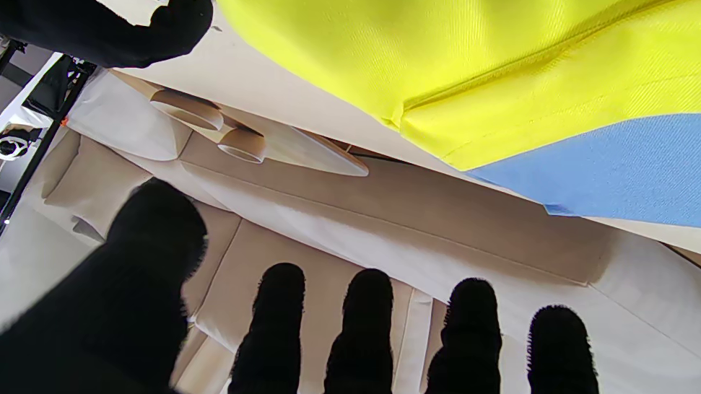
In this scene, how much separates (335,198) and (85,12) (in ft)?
1.464

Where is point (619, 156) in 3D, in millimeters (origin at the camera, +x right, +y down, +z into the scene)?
(161, -24, 232)

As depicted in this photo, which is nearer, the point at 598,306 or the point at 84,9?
the point at 84,9

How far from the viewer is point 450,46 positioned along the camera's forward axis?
20.7cm

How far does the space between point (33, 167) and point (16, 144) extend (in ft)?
1.048

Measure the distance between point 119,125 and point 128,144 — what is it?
6.6 cm

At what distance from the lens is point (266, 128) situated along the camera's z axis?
2.684 feet

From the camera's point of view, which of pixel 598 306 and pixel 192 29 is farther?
pixel 598 306

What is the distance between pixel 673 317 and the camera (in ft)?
1.526

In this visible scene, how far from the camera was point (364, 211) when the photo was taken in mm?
652

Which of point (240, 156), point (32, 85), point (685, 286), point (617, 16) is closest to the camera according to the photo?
point (617, 16)

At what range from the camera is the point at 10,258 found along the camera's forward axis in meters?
0.932

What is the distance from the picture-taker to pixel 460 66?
0.714 ft

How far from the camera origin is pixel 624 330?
1.553 feet

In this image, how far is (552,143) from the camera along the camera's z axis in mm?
246

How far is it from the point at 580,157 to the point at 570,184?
0.041m

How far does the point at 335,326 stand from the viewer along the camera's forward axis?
0.604 metres

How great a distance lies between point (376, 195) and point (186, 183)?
18.20 inches

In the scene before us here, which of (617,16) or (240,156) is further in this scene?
(240,156)

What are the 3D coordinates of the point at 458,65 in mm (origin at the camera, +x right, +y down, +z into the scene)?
(59, -72, 217)

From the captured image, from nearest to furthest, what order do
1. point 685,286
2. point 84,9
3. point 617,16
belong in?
point 617,16 < point 84,9 < point 685,286

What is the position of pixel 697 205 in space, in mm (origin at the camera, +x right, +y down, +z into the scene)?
(206, 5, 227)

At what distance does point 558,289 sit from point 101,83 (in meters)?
1.134
